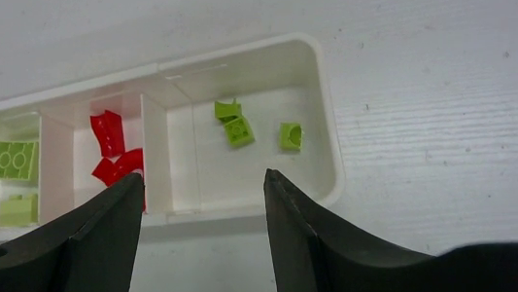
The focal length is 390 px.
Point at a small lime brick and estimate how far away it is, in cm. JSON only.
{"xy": [291, 134], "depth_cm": 25.1}
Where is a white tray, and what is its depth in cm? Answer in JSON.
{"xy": [200, 178], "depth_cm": 28.0}
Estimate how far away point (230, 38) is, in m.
0.298
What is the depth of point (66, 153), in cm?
30.7
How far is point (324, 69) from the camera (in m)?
0.209
